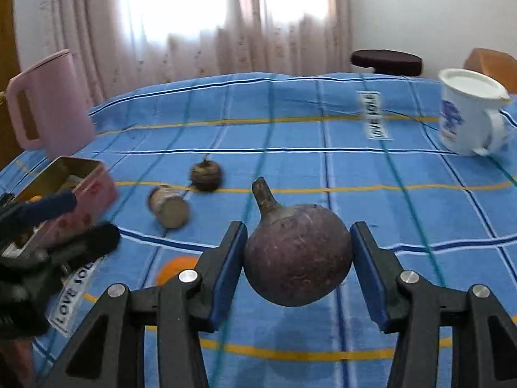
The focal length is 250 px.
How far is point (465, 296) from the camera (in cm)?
6.3
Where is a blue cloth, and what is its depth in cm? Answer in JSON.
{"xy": [459, 208], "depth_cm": 20.8}
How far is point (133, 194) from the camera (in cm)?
25.7
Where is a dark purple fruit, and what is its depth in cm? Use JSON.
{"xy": [299, 255], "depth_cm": 9.3}
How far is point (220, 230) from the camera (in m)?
0.213
